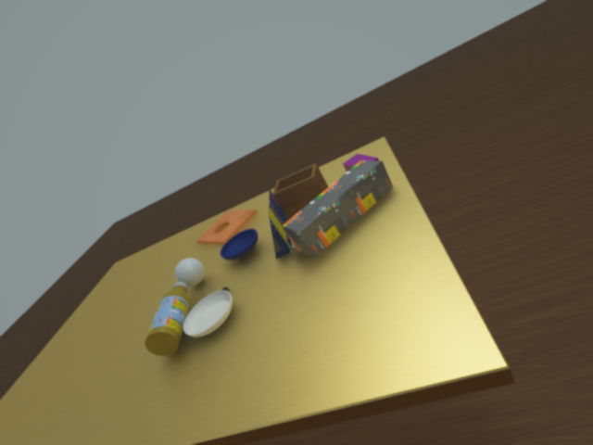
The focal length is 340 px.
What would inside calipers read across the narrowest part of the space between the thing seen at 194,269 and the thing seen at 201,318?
9.8 centimeters

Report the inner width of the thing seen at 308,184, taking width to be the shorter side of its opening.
6.4 centimeters

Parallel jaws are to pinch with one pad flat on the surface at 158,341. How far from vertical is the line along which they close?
90°

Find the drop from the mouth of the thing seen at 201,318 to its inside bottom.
1.7 centimeters

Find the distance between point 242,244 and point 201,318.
23.5 centimeters

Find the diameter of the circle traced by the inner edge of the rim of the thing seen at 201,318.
10.4 centimeters

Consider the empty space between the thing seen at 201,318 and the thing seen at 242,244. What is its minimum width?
10.8 centimeters

